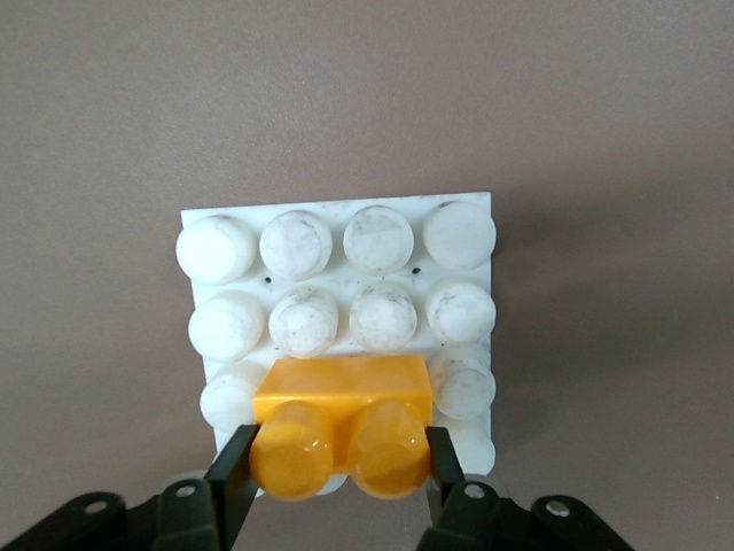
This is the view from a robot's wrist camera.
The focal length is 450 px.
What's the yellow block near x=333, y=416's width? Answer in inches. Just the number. 2.1
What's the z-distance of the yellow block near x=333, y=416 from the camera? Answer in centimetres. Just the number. 15.3
